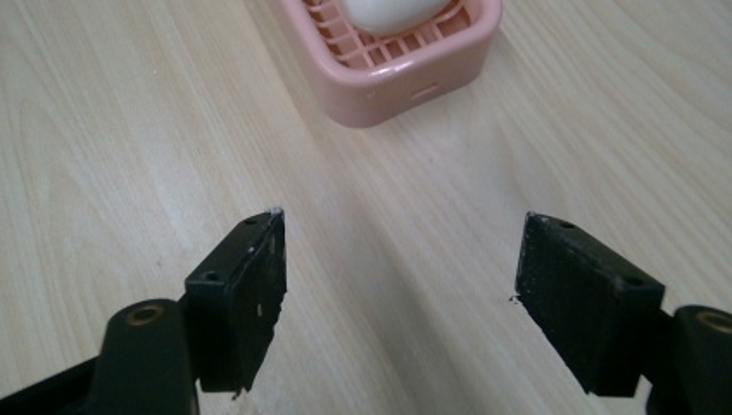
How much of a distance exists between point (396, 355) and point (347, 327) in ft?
0.075

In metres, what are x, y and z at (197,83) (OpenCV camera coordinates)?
(-0.081, -0.059, 0.180)

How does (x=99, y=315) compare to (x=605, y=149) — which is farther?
(x=605, y=149)

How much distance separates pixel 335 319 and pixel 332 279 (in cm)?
1.7

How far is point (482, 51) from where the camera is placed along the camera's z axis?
164 mm

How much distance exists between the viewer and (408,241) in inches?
6.55

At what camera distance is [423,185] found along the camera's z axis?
0.566 feet

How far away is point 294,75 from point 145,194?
88 millimetres

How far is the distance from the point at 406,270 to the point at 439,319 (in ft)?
0.080

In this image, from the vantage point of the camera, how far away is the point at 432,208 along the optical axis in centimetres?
17.0

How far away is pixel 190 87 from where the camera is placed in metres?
0.180

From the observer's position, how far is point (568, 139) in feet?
0.591

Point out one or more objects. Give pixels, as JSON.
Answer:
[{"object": "soap", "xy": [394, 14]}]

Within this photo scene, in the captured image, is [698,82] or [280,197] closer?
[280,197]

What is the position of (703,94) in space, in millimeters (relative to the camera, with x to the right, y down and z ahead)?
(170, -57, 188)

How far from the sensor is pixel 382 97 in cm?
16.1

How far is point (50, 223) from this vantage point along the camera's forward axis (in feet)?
0.536
